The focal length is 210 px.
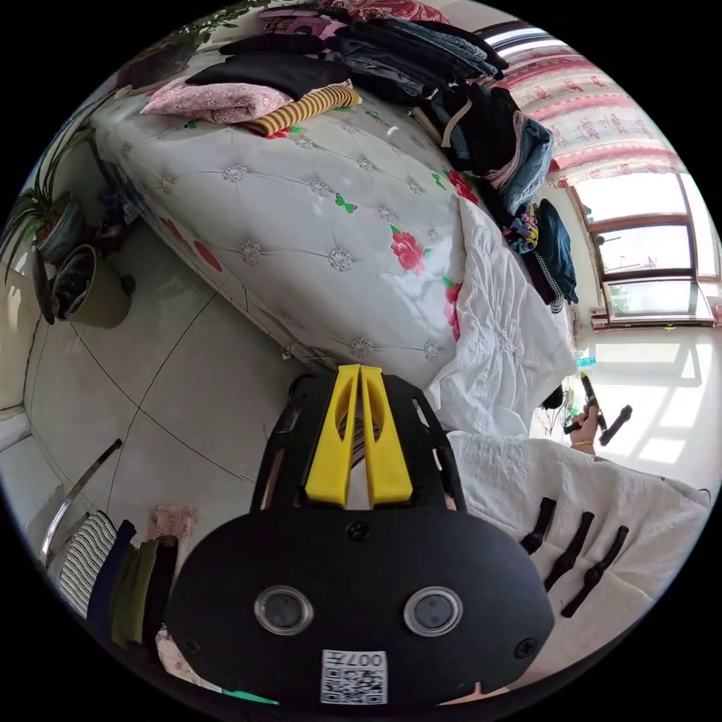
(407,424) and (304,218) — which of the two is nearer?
(407,424)

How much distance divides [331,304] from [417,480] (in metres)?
0.210

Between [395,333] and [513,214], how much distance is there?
62.3 centimetres

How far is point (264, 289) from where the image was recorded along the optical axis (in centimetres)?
23.4

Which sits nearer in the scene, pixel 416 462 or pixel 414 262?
pixel 416 462

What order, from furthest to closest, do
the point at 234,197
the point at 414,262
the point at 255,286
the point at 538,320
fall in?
the point at 538,320 > the point at 414,262 > the point at 255,286 > the point at 234,197

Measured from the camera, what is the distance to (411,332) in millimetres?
282

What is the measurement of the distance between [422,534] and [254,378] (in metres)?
0.943

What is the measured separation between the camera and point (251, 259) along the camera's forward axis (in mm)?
202

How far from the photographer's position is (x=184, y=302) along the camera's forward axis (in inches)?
26.87

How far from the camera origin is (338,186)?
22.9 cm

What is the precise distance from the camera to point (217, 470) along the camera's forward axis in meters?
0.758

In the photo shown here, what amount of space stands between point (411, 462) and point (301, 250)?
230 mm

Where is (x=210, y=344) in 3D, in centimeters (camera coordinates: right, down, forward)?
(-63.9, -10.1, 75.2)

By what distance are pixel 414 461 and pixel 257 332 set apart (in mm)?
939

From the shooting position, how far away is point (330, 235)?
0.221 metres

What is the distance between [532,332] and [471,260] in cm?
31.6

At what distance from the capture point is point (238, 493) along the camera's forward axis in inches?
31.47

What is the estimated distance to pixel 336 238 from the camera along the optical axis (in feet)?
0.739

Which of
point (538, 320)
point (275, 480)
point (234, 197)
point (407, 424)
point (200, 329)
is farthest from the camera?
point (200, 329)

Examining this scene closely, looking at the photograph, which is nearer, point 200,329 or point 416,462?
point 416,462

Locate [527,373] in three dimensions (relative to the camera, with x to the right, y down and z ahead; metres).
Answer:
(0.446, 0.015, 0.468)

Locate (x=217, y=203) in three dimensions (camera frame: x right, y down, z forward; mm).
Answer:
(-162, -183, 158)
